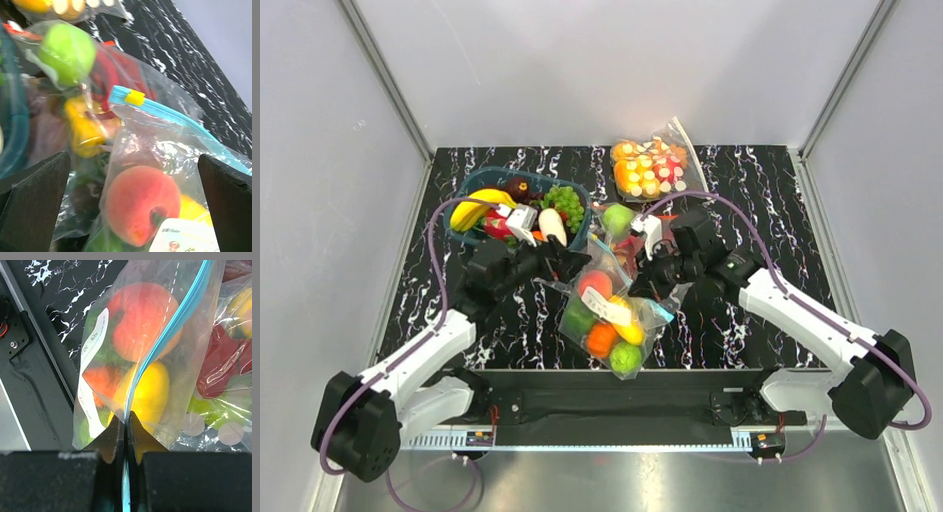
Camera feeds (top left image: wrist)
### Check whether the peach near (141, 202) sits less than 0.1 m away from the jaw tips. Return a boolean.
true

